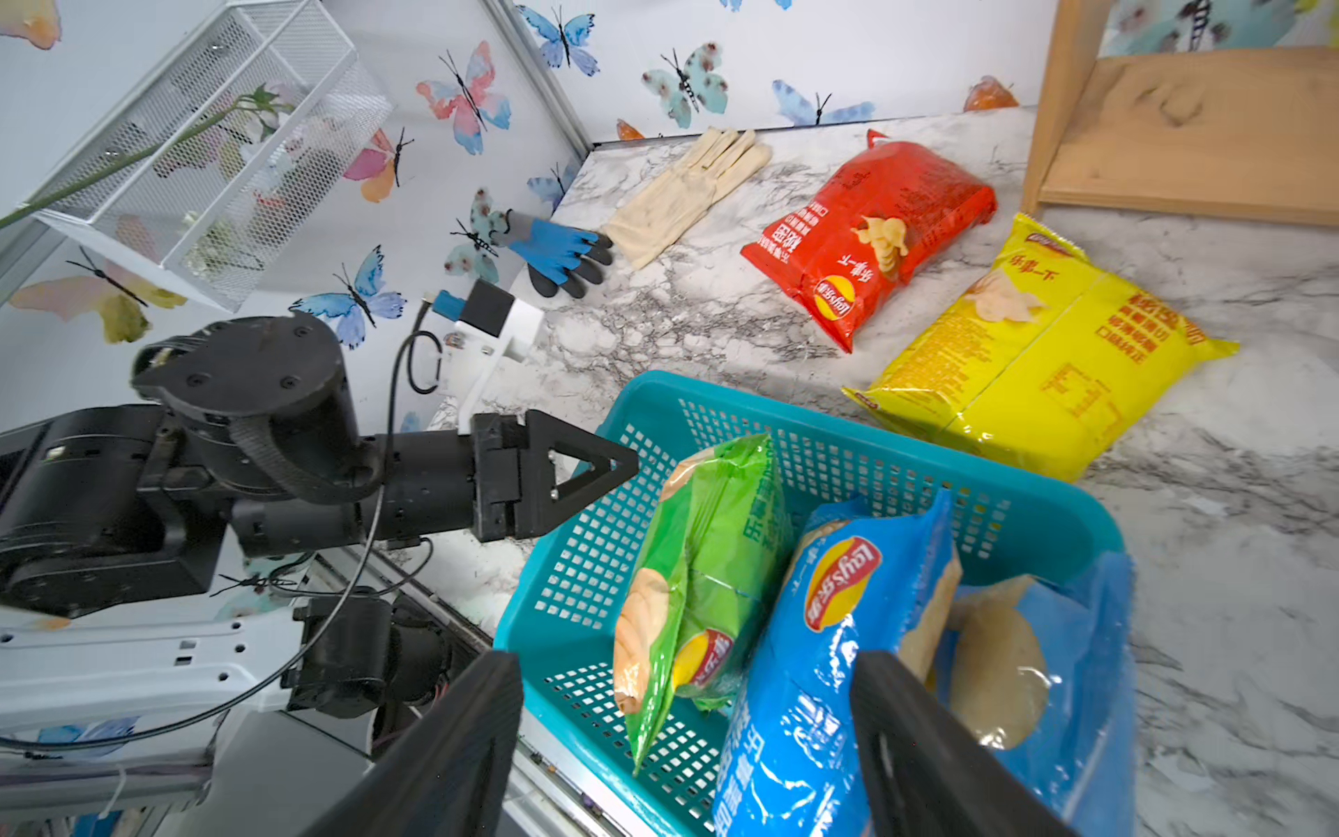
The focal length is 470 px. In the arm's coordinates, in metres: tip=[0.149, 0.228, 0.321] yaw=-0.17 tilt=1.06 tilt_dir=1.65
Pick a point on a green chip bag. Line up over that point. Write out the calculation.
Green chip bag: pixel (713, 556)
Going straight down, the gripper lands at: (788, 700)
Gap right in the image ≈ -0.033 m
Gap up in the image ≈ 0.059 m
Image right, in the arm's axes = (cos(yaw), sin(yaw)) = (cos(-0.17), sin(-0.17)) = (0.986, -0.169)
Image up, in the arm's axes = (-sin(yaw), cos(yaw)) = (0.169, 0.986)
Move = gap right × image right + gap up × image up = -0.033 × (0.986, -0.169) + 0.059 × (0.169, 0.986) = (-0.023, 0.064) m
Goal = tip + move = (0.149, 0.228) + (-0.023, 0.064) = (0.126, 0.292) m
Length of the move = √((-0.023)² + 0.064²) = 0.068 m
Lined up before moving (within 0.02 m)? 0.068 ≥ 0.02, so no
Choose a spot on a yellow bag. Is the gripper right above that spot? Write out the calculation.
Yellow bag: pixel (1053, 353)
Going straight down, the gripper lands at: (788, 700)
Gap right in the image ≈ 0.182 m
Gap up in the image ≈ 0.202 m
Image right, in the arm's axes = (cos(yaw), sin(yaw)) = (cos(-0.17), sin(-0.17)) = (0.986, -0.169)
Image up, in the arm's axes = (-sin(yaw), cos(yaw)) = (0.169, 0.986)
Move = gap right × image right + gap up × image up = 0.182 × (0.986, -0.169) + 0.202 × (0.169, 0.986) = (0.214, 0.168) m
Goal = tip + move = (0.149, 0.228) + (0.214, 0.168) = (0.363, 0.396) m
Length of the move = √(0.214² + 0.168²) = 0.272 m
Lined up (within 0.02 m)? 0.272 ≥ 0.02, so no
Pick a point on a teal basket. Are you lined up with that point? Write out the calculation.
Teal basket: pixel (1029, 524)
Going straight down, the gripper lands at: (788, 700)
Gap right in the image ≈ 0.129 m
Gap up in the image ≈ 0.088 m
Image right, in the arm's axes = (cos(yaw), sin(yaw)) = (cos(-0.17), sin(-0.17)) = (0.986, -0.169)
Image up, in the arm's axes = (-sin(yaw), cos(yaw)) = (0.169, 0.986)
Move = gap right × image right + gap up × image up = 0.129 × (0.986, -0.169) + 0.088 × (0.169, 0.986) = (0.142, 0.065) m
Goal = tip + move = (0.149, 0.228) + (0.142, 0.065) = (0.291, 0.293) m
Length of the move = √(0.142² + 0.065²) = 0.156 m
Lined up (within 0.02 m)? 0.156 ≥ 0.02, so no
